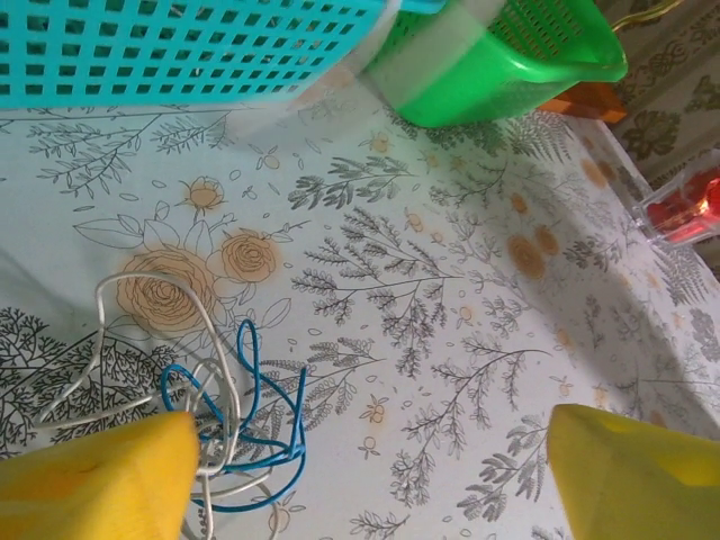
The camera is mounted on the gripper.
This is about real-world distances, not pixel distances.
A straight line from the point at (64, 164) to the point at (495, 503) would be 0.259 m long.
Taking depth into account, the point at (470, 306) and the point at (101, 144) are 0.221 m apart.
Of the point at (2, 262) and the point at (557, 369), the camera is closer to the point at (2, 262).
In this image, the depth of the point at (101, 144) is roughly 0.200 m.
Relative to the camera, the point at (495, 503) sits at a depth of 0.223 m.
Relative to the camera, the point at (64, 164) sits at a depth of 0.187 m.
Relative to the camera, the point at (636, 240) sits at a depth of 0.463 m.
In camera coordinates, the point at (470, 306) has a depth of 0.281 m.
